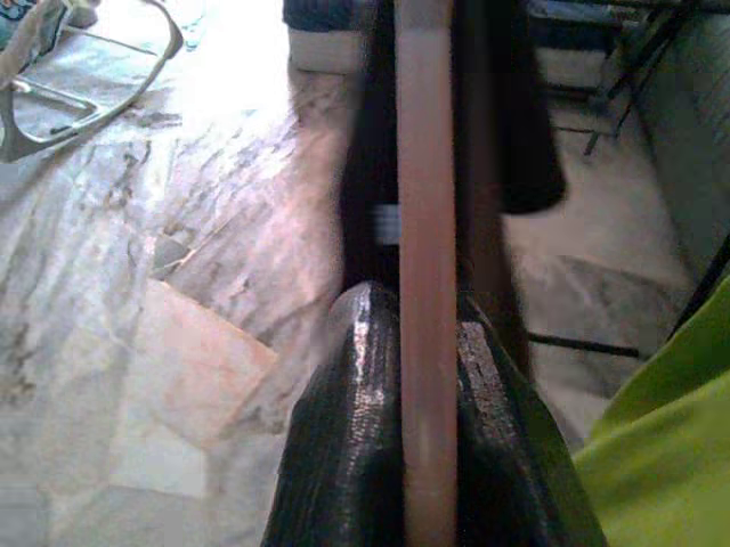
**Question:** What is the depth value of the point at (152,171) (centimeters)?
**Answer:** ~111.8cm

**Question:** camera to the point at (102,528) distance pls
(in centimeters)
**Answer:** ~68.8cm

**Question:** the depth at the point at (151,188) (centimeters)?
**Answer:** ~108.6cm

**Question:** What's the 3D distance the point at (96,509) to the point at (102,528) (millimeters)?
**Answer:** ~30mm

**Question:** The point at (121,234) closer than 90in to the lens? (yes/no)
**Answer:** yes

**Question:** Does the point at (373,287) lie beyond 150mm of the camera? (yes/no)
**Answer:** no

